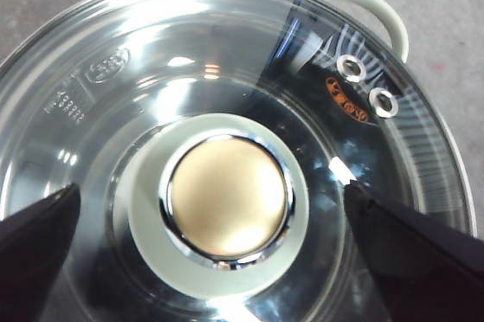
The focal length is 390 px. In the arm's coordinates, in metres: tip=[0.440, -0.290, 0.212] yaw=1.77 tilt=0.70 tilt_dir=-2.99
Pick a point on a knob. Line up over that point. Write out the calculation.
Knob: pixel (224, 202)
Going straight down, the gripper lands at: (213, 194)
Gap right in the picture: about 0.005 m
Gap up in the picture: about -0.003 m
Picture right, in the arm's axes = (cos(yaw), sin(yaw)) = (cos(1.77), sin(1.77)) = (-0.198, 0.980)
Picture up, in the arm's axes = (-sin(yaw), cos(yaw)) = (-0.980, -0.198)
Move = gap right * picture right + gap up * picture up = 0.005 * (-0.198, 0.980) + (-0.003) * (-0.980, -0.198) = (0.002, 0.005) m
New position = tip + move = (0.440, -0.290) + (0.002, 0.005) = (0.442, -0.285) m
Length of the move = sqrt(0.002^2 + 0.005^2) = 0.005 m
Lined up already (within 0.02 m)? 0.005 < 0.02, so yes
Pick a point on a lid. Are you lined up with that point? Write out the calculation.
Lid: pixel (104, 106)
Going straight down, the gripper lands at: (213, 194)
Gap right in the picture: about -0.059 m
Gap up in the picture: about 0.062 m
Picture right, in the arm's axes = (cos(yaw), sin(yaw)) = (cos(1.77), sin(1.77)) = (-0.198, 0.980)
Picture up, in the arm's axes = (-sin(yaw), cos(yaw)) = (-0.980, -0.198)
Move = gap right * picture right + gap up * picture up = -0.059 * (-0.198, 0.980) + 0.062 * (-0.980, -0.198) = (-0.049, -0.070) m
New position = tip + move = (0.440, -0.290) + (-0.049, -0.070) = (0.391, -0.360) m
Length of the move = sqrt((-0.049)^2 + (-0.070)^2) = 0.085 m
Lined up (within 0.02 m)? 0.085 >= 0.02, so no
